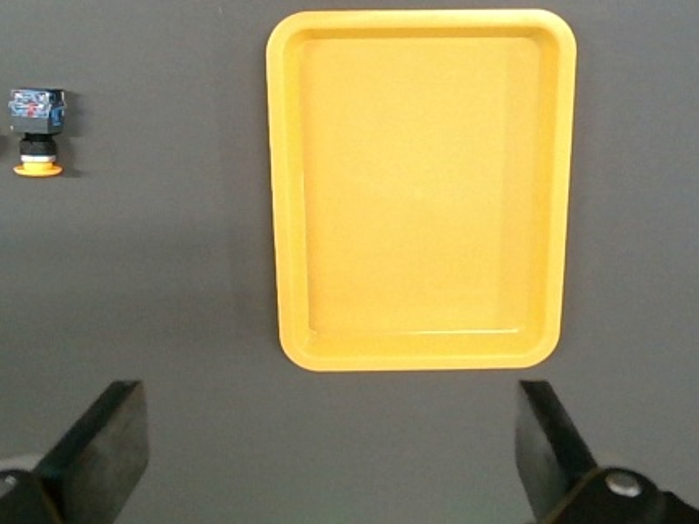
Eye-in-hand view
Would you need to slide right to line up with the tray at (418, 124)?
Yes.
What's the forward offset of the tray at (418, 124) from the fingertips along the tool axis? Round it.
0.43m.
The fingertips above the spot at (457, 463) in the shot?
Yes.
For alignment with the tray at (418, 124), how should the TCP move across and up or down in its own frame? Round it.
Right 0.07m, then up 0.06m.
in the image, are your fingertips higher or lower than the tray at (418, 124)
Lower.
